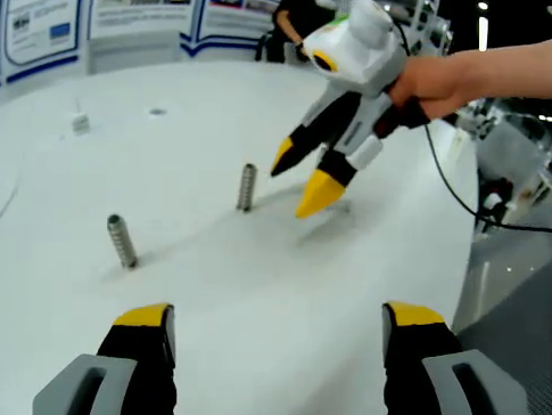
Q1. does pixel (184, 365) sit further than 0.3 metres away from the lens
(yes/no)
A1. No.

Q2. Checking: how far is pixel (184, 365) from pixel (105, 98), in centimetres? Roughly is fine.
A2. 62 centimetres.

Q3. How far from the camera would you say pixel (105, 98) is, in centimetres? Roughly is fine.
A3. 46 centimetres.

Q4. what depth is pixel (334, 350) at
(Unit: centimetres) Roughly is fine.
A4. 17 centimetres.

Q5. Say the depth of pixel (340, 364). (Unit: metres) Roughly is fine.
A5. 0.16 metres.

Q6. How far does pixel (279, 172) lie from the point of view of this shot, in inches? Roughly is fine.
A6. 11 inches.

